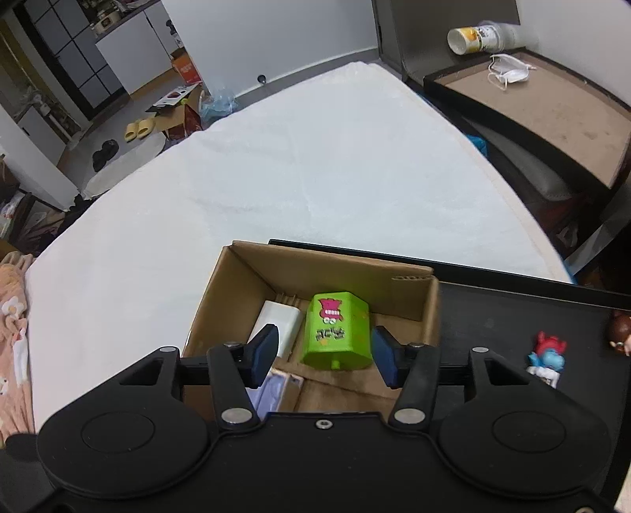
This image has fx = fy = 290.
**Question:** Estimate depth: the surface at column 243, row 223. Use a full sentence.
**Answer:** The distance from the camera to the surface at column 243, row 223 is 34 centimeters.

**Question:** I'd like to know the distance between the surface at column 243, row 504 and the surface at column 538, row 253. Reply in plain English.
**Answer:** Straight-line distance, the surface at column 243, row 504 to the surface at column 538, row 253: 31 centimeters.

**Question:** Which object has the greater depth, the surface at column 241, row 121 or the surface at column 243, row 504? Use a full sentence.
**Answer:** Between the surface at column 241, row 121 and the surface at column 243, row 504, the one lying at greater depth is the surface at column 241, row 121.

